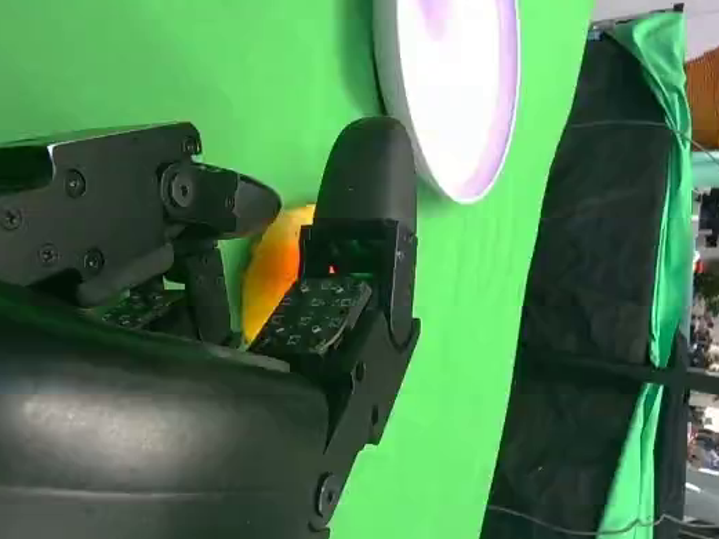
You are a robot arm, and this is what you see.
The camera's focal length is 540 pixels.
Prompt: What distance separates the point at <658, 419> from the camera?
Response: About 73.4 centimeters

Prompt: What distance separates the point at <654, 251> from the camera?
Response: About 78.1 centimeters

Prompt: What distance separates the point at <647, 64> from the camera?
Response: About 95.0 centimeters

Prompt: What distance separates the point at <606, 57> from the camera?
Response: About 101.8 centimeters

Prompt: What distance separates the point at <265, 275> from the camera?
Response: About 20.0 centimeters

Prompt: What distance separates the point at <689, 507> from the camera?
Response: About 111.8 centimeters

